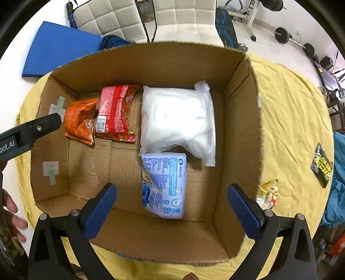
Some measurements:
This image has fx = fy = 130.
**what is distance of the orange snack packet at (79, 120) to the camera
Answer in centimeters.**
About 18.1 cm.

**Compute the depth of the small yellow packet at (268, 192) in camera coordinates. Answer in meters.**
Looks like 0.162 m.

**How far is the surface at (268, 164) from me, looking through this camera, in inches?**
About 8.0 in from the camera.

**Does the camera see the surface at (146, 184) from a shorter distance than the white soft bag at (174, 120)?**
No

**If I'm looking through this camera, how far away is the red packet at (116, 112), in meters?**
Depth: 0.189 m.

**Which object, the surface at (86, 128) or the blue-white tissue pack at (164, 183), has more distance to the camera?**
The surface at (86, 128) lies farther out.

